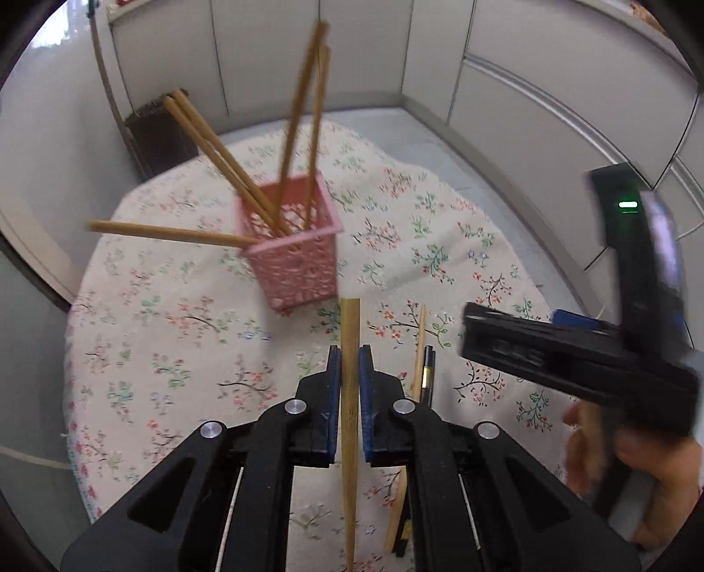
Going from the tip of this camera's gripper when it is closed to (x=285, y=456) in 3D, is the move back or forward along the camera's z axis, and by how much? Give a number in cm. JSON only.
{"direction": "back", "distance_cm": 7.6}

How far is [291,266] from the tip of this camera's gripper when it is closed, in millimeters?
106

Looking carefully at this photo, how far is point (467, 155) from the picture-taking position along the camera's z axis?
2.856 ft

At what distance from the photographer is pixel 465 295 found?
10.89 inches

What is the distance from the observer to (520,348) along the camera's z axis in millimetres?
106

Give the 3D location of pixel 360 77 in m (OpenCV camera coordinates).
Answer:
(0.040, -0.939, 0.942)

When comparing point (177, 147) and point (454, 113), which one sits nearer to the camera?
point (177, 147)

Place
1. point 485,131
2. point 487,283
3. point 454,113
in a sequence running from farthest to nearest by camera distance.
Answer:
point 454,113 > point 485,131 > point 487,283

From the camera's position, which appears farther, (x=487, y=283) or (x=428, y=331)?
(x=487, y=283)

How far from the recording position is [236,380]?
0.727ft

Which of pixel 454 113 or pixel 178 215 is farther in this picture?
pixel 454 113

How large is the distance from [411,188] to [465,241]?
0.115 m

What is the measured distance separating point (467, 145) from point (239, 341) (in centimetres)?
99.2

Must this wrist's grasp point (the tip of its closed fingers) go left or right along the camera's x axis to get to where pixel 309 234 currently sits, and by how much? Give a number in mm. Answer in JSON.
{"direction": "left", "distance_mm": 28}

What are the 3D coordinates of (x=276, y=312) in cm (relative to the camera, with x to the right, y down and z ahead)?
(-7.4, 2.4, 26.0)

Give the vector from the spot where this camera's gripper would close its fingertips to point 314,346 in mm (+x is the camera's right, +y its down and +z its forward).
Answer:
(-34, 18, 112)

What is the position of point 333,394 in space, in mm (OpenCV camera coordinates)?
(-6, 34, 83)

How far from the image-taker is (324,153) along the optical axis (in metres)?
0.393

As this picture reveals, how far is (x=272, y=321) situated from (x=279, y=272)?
0.067 m

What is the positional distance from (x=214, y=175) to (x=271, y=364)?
31.0cm

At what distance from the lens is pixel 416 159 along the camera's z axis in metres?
0.867

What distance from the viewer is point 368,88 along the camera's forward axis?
1008 mm

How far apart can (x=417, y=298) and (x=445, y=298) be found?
0.103ft

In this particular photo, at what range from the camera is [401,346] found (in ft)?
0.805

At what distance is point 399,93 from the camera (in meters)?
1.068

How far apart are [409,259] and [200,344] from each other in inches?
9.32

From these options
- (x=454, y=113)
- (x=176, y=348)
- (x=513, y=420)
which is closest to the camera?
(x=513, y=420)
